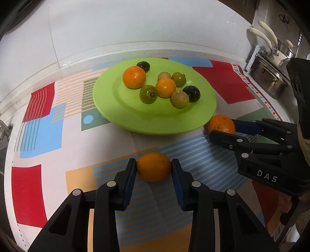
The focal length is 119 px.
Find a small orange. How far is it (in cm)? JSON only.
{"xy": [153, 166], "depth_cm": 10.3}
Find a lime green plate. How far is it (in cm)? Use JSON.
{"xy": [120, 108], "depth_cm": 16.2}
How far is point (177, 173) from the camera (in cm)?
9.4
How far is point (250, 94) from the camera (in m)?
0.266
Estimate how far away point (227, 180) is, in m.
0.127
